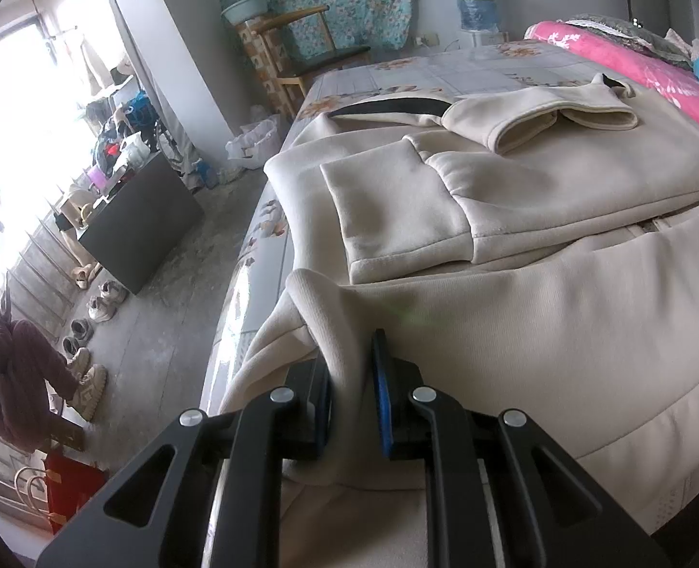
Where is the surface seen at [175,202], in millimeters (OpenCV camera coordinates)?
(-815, -371, 1168)

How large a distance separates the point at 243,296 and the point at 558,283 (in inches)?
7.12

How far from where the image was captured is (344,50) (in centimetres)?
109.2

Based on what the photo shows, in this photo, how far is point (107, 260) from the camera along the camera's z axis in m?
0.96

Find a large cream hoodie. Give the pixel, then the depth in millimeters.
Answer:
(520, 192), 144 millimeters

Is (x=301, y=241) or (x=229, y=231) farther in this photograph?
(x=229, y=231)

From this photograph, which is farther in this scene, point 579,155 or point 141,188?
point 141,188

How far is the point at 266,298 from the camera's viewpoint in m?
0.18

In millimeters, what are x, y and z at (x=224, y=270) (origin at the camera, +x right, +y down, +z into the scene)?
(-456, -45, 1010)

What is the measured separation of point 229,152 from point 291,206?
144.5 cm

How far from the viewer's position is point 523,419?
0.06 meters

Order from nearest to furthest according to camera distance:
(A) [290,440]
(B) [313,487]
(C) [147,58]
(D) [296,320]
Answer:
(A) [290,440]
(B) [313,487]
(D) [296,320]
(C) [147,58]

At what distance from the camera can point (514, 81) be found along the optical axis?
0.29 m

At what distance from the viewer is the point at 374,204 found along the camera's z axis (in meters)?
0.17

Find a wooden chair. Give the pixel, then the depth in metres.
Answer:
[303, 52], 1.453 metres

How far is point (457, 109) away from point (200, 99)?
160.8 cm

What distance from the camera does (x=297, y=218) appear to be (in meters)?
0.18

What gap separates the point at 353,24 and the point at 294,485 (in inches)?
81.79

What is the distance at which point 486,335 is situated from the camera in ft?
0.35

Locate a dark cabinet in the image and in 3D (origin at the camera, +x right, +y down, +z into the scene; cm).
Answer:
(149,221), at (-90.2, -26.9, 108.8)
